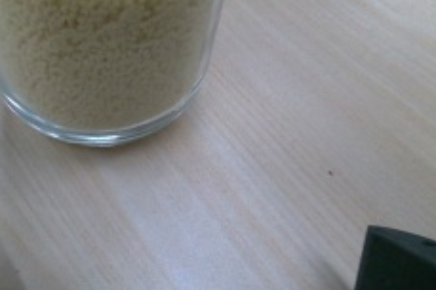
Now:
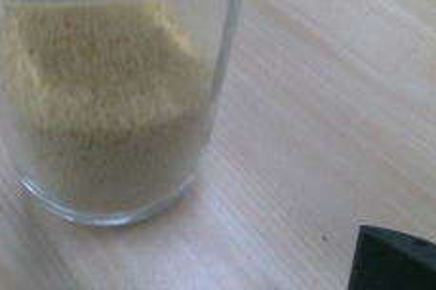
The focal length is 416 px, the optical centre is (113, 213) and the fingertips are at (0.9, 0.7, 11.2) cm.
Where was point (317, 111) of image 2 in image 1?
[325, 46]
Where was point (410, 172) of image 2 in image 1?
[424, 111]
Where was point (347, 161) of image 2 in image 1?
[357, 97]
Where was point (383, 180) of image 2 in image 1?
[395, 117]
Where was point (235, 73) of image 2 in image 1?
[237, 3]
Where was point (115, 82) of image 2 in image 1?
out of view
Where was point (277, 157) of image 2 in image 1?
[281, 89]
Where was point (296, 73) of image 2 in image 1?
[304, 7]
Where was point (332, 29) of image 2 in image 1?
out of view
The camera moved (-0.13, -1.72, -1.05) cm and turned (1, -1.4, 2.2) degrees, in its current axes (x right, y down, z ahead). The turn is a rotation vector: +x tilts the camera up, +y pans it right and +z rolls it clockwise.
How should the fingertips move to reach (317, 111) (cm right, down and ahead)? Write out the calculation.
In image 1: (325, 46)
Lens distortion: small
Corrected for the turn = (325, 46) rotated by (-1, 1.4, -2.2) degrees = (330, 44)
Shift in y = 44 − 111 = -67 px
Pixels from centre = 44 − 213 = -169 px
Depth = (focal length × move down − pixels from centre × move ahead) / shift = (416 × (-1.72) − (-169) × (-1.05)) / (-67) = (-715.52 − 177.45) / (-67) = -892.97 / (-67) = 13.3 cm
Right of the camera = (x − centre x) × depth / focal length = (317 − 113) × 13.3 / 416 = 6.5 cm
Down from the camera = (y − centre y) × depth / focal length = (111 − 213) × 13.3 / 416 = -3.3 cm
From the fingertips = (right, down, depth) − fingertips = (6.5, -3.3, 13.3) − (0.9, 0.7, 11.2) = (5.6, -4.0, 2.1) cm
Would the fingertips close on that exact spot? no
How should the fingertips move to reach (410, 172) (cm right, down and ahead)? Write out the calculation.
In image 1: (424, 111)
Lens distortion: small
Corrected for the turn = (424, 111) rotated by (-1, 1.4, -2.2) degrees = (435, 105)
Shift in y = 105 − 172 = -67 px
Pixels from centre = 105 − 213 = -108 px
Depth = (focal length × move down − pixels from centre × move ahead) / shift = (416 × (-1.72) − (-108) × (-1.05)) / (-67) = (-715.52 − 113.4) / (-67) = -828.92 / (-67) = 12.4 cm
Right of the camera = (x − centre x) × depth / focal length = (410 − 113) × 12.4 / 416 = 8.9 cm
Down from the camera = (y − centre y) × depth / focal length = (172 − 213) × 12.4 / 416 = -1.2 cm
From the fingertips = (right, down, depth) − fingertips = (8.9, -1.2, 12.4) − (0.9, 0.7, 11.2) = (8.0, -1.9, 1.2) cm
Would the fingertips close on that exact spot? no
